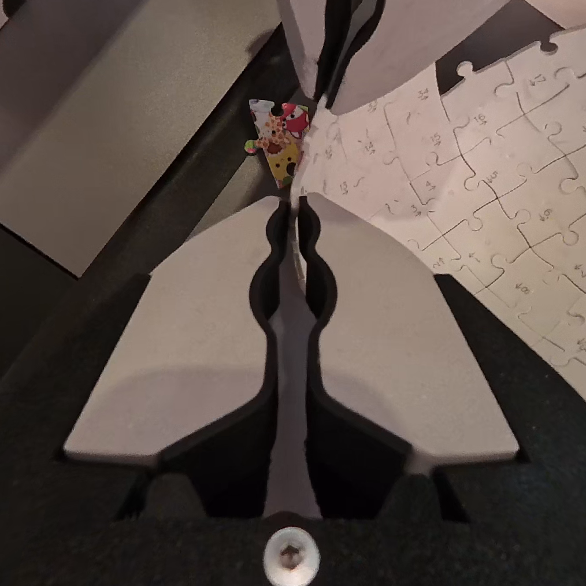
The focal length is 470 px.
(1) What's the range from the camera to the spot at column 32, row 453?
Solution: approx. 0.067 m
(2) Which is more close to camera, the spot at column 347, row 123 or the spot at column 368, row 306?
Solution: the spot at column 368, row 306
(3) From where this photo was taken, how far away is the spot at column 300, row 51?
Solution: approx. 0.118 m
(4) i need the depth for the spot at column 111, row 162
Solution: approx. 0.188 m
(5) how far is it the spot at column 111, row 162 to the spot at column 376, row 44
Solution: approx. 0.126 m
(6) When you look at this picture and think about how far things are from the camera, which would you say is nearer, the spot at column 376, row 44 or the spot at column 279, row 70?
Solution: the spot at column 376, row 44
